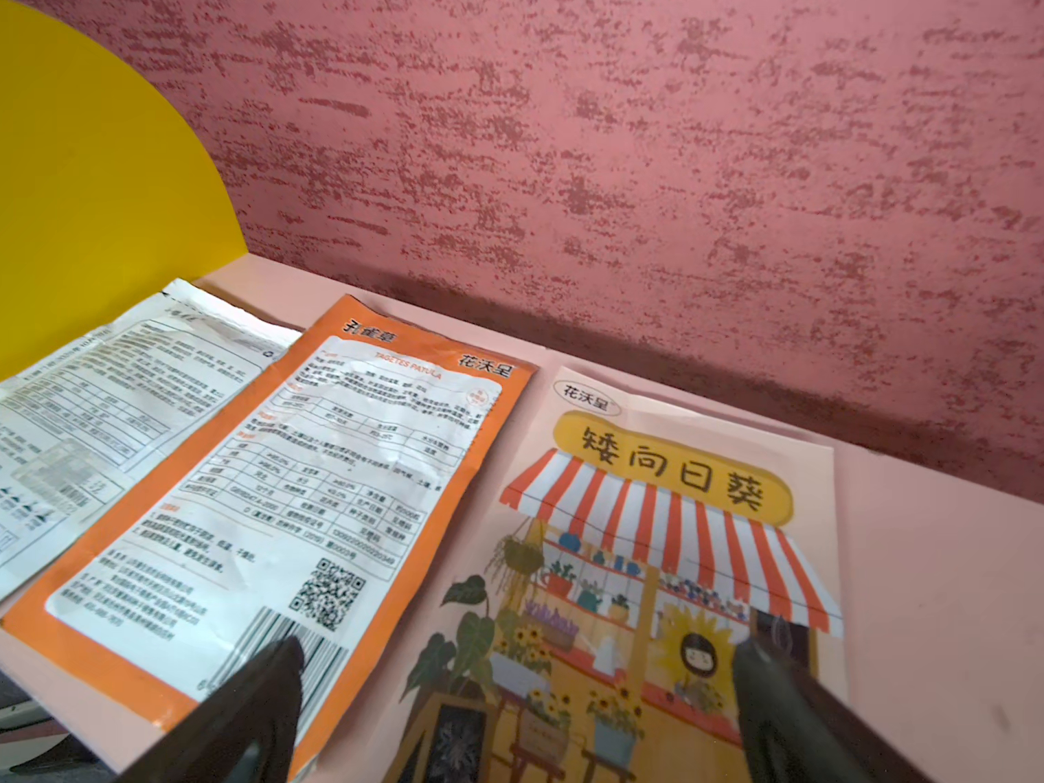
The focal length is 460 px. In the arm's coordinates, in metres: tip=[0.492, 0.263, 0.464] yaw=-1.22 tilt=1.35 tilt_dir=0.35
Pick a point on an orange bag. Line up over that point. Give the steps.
Orange bag: pixel (316, 498)
Where the gripper would land: (511, 729)
Offset right in the image ≈ -0.068 m
Offset up in the image ≈ 0.063 m
Image right, in the arm's axes = (cos(yaw), sin(yaw)) = (cos(-1.22), sin(-1.22)) = (0.344, -0.939)
Image up, in the arm's axes = (-sin(yaw), cos(yaw)) = (0.939, 0.344)
Move = offset right * image right + offset up * image up = -0.068 * (0.344, -0.939) + 0.063 * (0.939, 0.344) = (0.036, 0.086) m
Target = tip + move = (0.492, 0.263) + (0.036, 0.086) = (0.528, 0.349) m
Length of the move = sqrt(0.036^2 + 0.086^2) = 0.093 m
Lined up before the move (within 0.02 m)? 0.093 >= 0.02, so no
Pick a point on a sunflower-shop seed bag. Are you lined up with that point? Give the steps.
Sunflower-shop seed bag: pixel (658, 542)
Where the gripper would land: (511, 729)
Offset right in the image ≈ 0.049 m
Offset up in the image ≈ 0.052 m
Image right, in the arm's axes = (cos(yaw), sin(yaw)) = (cos(-1.22), sin(-1.22)) = (0.344, -0.939)
Image up, in the arm's axes = (-sin(yaw), cos(yaw)) = (0.939, 0.344)
Move = offset right * image right + offset up * image up = 0.049 * (0.344, -0.939) + 0.052 * (0.939, 0.344) = (0.066, -0.028) m
Target = tip + move = (0.492, 0.263) + (0.066, -0.028) = (0.558, 0.235) m
Length of the move = sqrt(0.066^2 + (-0.028)^2) = 0.072 m
Lined up (within 0.02 m)? 0.072 >= 0.02, so no
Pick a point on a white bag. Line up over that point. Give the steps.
White bag: pixel (37, 457)
Where the gripper would land: (511, 729)
Offset right in the image ≈ -0.177 m
Offset up in the image ≈ 0.076 m
Image right, in the arm's axes = (cos(yaw), sin(yaw)) = (cos(-1.22), sin(-1.22)) = (0.344, -0.939)
Image up, in the arm's axes = (-sin(yaw), cos(yaw)) = (0.939, 0.344)
Move = offset right * image right + offset up * image up = -0.177 * (0.344, -0.939) + 0.076 * (0.939, 0.344) = (0.010, 0.192) m
Target = tip + move = (0.492, 0.263) + (0.010, 0.192) = (0.502, 0.455) m
Length of the move = sqrt(0.010^2 + 0.192^2) = 0.192 m
Lined up before the move (within 0.02 m)? 0.192 >= 0.02, so no
